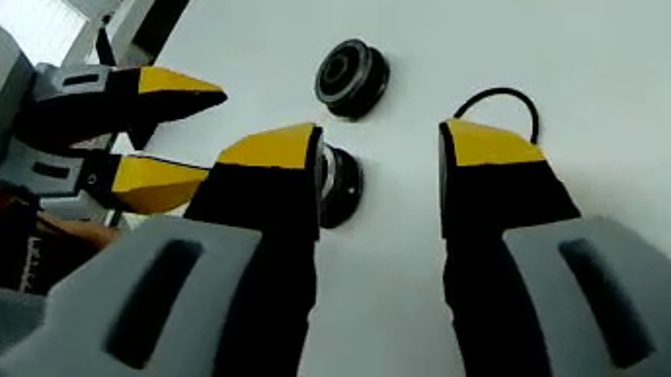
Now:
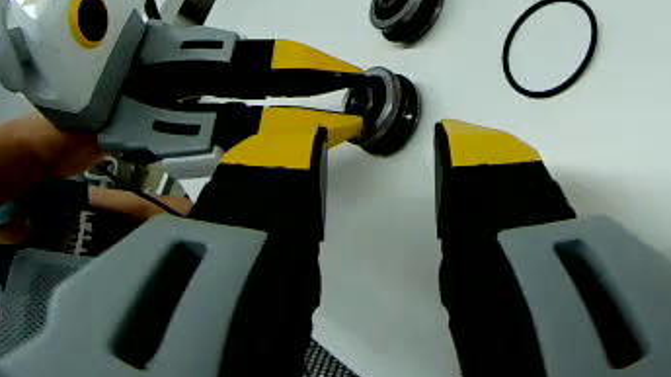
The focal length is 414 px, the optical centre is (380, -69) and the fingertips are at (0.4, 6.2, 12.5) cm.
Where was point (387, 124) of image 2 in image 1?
[327, 199]
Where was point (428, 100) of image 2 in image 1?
[371, 176]
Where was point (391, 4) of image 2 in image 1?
[335, 80]
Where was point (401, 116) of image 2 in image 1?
[342, 192]
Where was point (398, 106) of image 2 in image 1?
[340, 182]
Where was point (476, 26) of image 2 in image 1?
[423, 103]
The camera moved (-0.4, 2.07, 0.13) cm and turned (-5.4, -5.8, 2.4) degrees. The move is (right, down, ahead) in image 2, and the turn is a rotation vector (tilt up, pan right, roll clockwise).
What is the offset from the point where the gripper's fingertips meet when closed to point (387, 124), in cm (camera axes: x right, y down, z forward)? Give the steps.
Match in image 1: (327, 199)
Lens distortion: too large to triangulate
Depth by eye ≈ 17.4 cm
Right of the camera ≈ 0.3 cm
Down from the camera ≈ 8.8 cm
From the fingertips = (right, down, depth) − fingertips = (0.3, 8.8, 17.4) − (0.4, 6.2, 12.5) = (-0.1, 2.6, 4.9) cm
Is that point where the fingertips would close? no
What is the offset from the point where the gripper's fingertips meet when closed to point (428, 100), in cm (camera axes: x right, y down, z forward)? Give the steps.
Match in image 1: (371, 176)
Lens distortion: too large to triangulate
Depth by eye ≈ 18.5 cm
Right of the camera ≈ 2.3 cm
Down from the camera ≈ 8.1 cm
From the fingertips = (right, down, depth) − fingertips = (2.3, 8.1, 18.5) − (0.4, 6.2, 12.5) = (1.9, 1.9, 6.0) cm
Is that point where the fingertips would close? no
